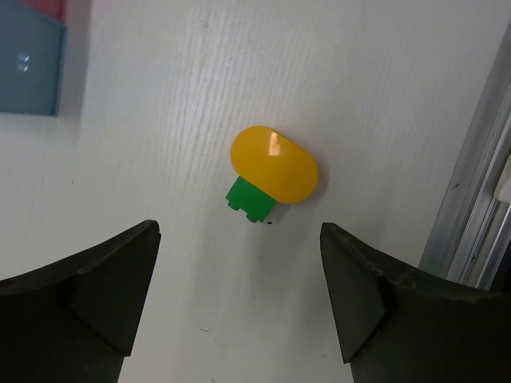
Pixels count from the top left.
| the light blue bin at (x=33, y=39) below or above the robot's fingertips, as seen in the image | above |
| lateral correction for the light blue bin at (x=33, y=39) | left |
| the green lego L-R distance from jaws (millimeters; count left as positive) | -1 |
